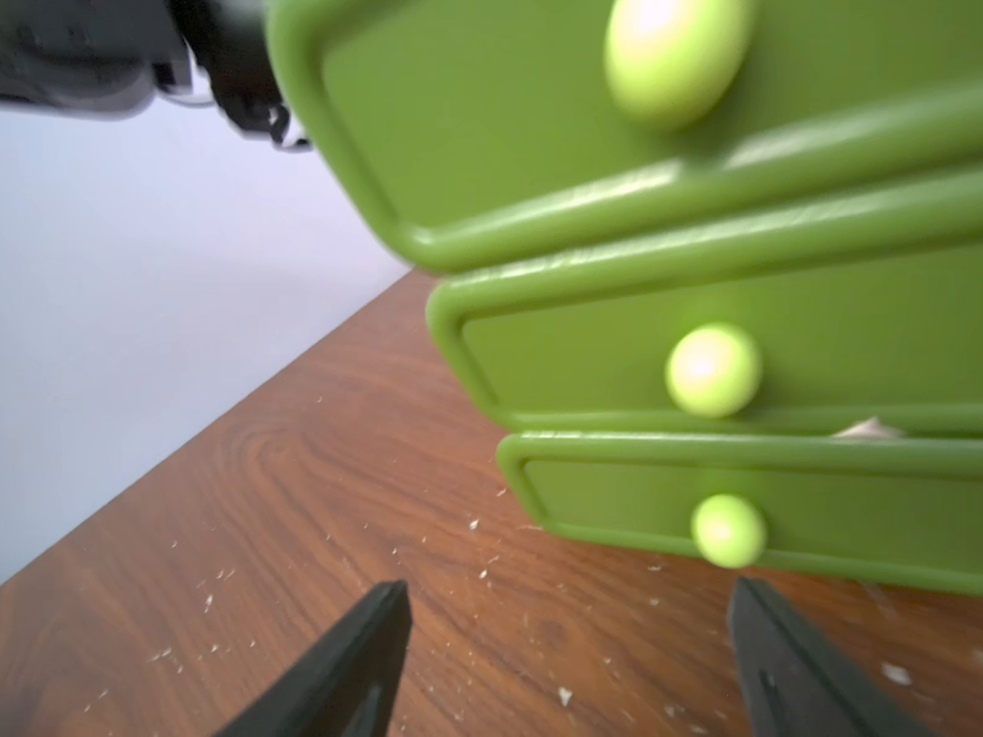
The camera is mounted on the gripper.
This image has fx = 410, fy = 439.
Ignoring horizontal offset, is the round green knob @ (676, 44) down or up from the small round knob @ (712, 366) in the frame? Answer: Up.
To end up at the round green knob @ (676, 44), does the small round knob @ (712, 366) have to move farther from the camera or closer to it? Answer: Closer.
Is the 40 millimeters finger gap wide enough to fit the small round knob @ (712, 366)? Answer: Yes.
